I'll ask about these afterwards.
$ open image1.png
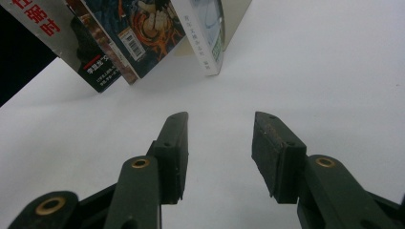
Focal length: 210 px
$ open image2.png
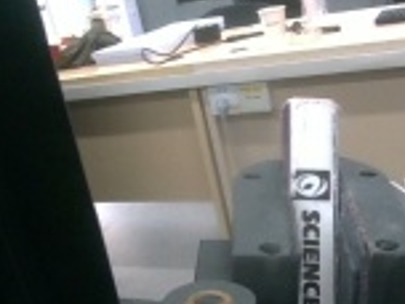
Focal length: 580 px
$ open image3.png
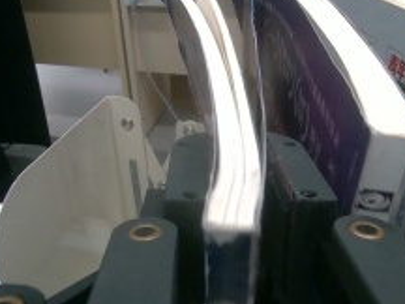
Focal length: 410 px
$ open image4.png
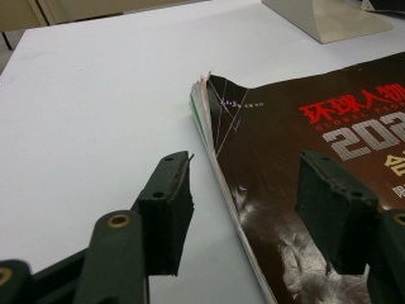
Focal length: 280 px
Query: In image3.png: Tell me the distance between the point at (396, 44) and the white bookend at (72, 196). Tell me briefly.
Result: 0.207m or so.
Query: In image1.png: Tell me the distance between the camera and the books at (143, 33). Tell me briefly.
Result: 0.274m, roughly.
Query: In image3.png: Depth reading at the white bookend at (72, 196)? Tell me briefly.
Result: Looks like 0.264m.
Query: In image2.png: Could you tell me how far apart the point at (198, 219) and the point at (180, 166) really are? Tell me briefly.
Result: Roughly 0.735m.
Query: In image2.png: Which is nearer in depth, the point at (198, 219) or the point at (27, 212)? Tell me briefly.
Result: The point at (27, 212), it seems.
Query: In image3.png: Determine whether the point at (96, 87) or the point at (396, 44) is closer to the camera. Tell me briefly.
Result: the point at (396, 44)
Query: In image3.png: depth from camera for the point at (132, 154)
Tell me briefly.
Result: 0.317m from the camera.
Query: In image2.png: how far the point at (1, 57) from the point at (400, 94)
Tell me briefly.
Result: ~0.924m
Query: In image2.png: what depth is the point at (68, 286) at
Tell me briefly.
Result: The depth is 1.535m.
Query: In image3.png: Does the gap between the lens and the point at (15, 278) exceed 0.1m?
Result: yes
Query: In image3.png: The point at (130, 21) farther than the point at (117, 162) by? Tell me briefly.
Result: 1.189m more distance.
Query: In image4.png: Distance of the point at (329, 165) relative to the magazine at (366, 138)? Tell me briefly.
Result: About 0.088m.
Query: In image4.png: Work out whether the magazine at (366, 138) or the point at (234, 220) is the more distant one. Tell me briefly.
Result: The magazine at (366, 138) lies farther out.
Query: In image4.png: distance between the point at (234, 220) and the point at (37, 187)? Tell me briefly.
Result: Estimated: 0.114m.
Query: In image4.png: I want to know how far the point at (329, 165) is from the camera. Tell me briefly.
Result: Depth: 0.083m.
